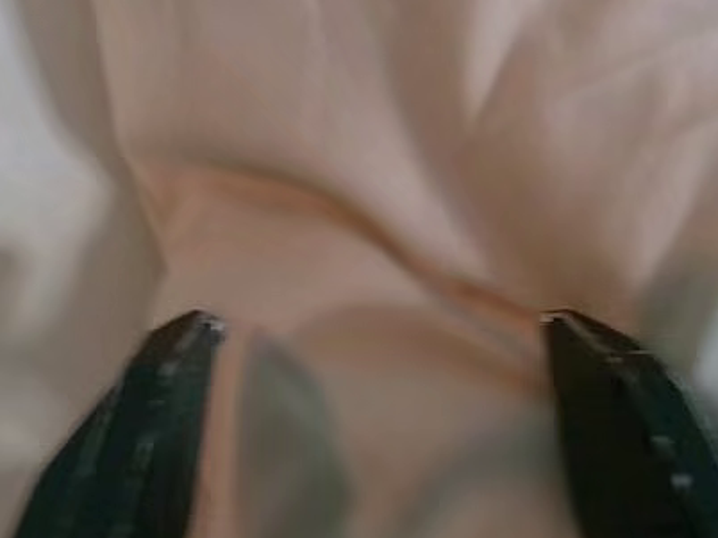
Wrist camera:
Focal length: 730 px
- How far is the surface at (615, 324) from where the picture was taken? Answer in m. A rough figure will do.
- 0.11 m
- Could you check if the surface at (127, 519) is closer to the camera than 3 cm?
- nope
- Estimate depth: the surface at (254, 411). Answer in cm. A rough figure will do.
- 12 cm
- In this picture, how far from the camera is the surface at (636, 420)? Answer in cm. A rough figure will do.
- 9 cm
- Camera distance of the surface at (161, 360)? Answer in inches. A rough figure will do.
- 4 in
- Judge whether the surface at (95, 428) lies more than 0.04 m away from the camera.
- yep
